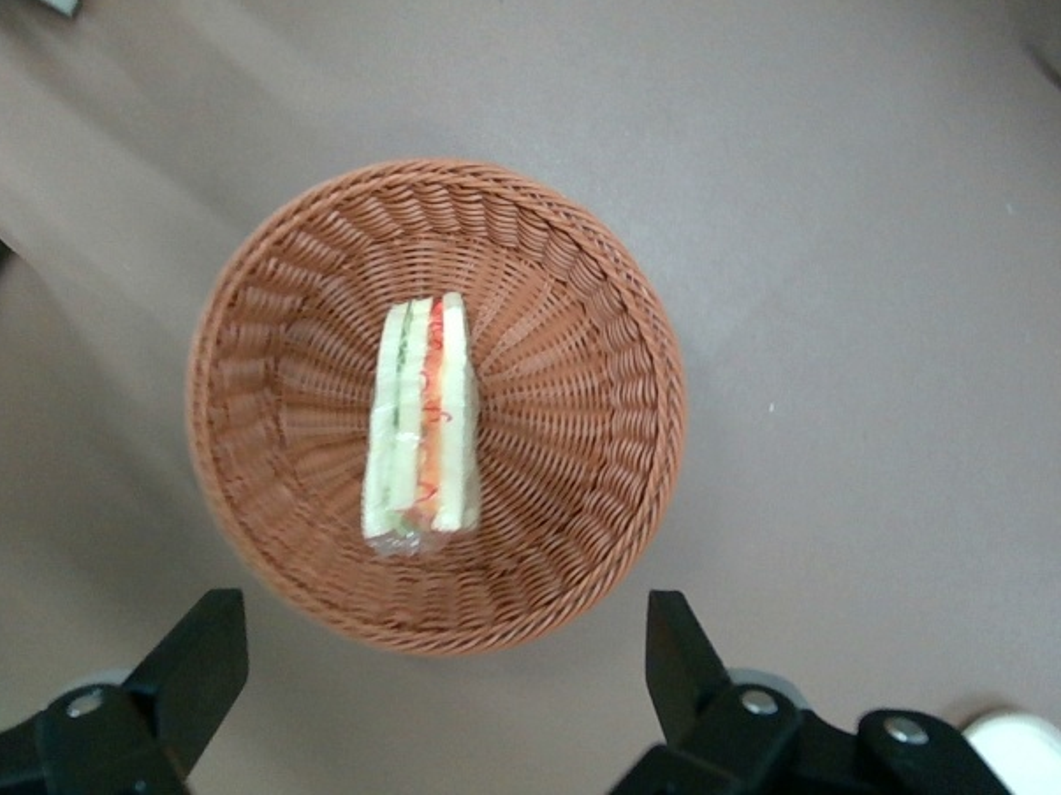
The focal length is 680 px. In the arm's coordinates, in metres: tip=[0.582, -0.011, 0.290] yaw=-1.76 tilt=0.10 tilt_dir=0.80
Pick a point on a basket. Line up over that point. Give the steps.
Basket: at (586, 408)
Going straight down, the gripper lands at: (516, 418)
Gap right in the image ~ 0.044 m
Gap up in the image ~ 0.005 m
Image right, in the arm's axes = (cos(yaw), sin(yaw)) = (cos(-1.76), sin(-1.76)) = (-0.188, -0.982)
Image up, in the arm's axes = (-sin(yaw), cos(yaw)) = (0.982, -0.188)
Move = gap right * image right + gap up * image up = 0.044 * (-0.188, -0.982) + 0.005 * (0.982, -0.188) = (-0.003, -0.044) m
Target = tip + move = (0.582, -0.011) + (-0.003, -0.044) = (0.579, -0.055) m
Length of the move = sqrt((-0.003)**2 + (-0.044)**2) = 0.044 m
Lined up to begin with (within 0.02 m)? 0.044 >= 0.02, so no
